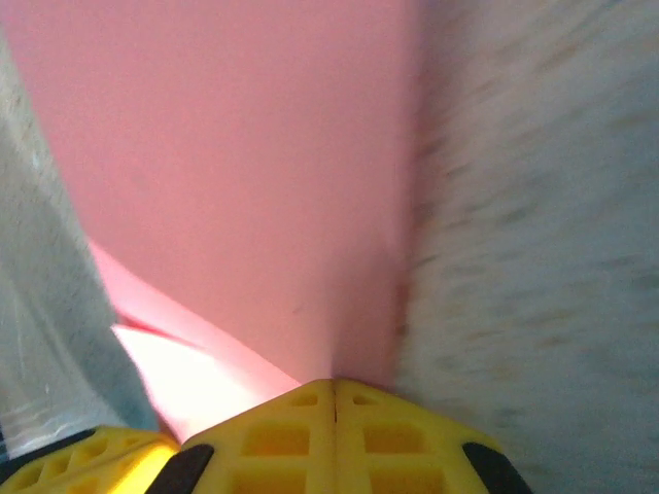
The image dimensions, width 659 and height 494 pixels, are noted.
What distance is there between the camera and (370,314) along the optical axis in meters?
0.083

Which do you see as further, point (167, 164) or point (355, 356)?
point (167, 164)

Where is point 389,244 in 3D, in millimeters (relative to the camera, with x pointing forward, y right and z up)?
(76, 11, 1)

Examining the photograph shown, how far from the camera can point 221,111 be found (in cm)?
9.8

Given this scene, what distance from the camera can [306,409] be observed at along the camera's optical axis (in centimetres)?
7.6

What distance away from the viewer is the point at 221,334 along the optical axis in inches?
4.73

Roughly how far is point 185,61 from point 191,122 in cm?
1.5

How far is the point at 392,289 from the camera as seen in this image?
7.8cm

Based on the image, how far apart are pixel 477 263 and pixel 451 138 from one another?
0.021 meters

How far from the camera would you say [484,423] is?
0.237 feet

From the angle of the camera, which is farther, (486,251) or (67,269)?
(67,269)

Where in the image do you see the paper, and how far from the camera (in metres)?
[236, 185], 0.101 metres

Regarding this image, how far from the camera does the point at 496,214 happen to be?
0.064m

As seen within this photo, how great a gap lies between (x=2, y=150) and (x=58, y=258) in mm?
95

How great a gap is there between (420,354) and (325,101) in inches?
2.06

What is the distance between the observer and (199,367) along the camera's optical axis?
13.4cm

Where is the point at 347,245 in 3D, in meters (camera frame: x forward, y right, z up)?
(0.082, 0.003, 0.001)
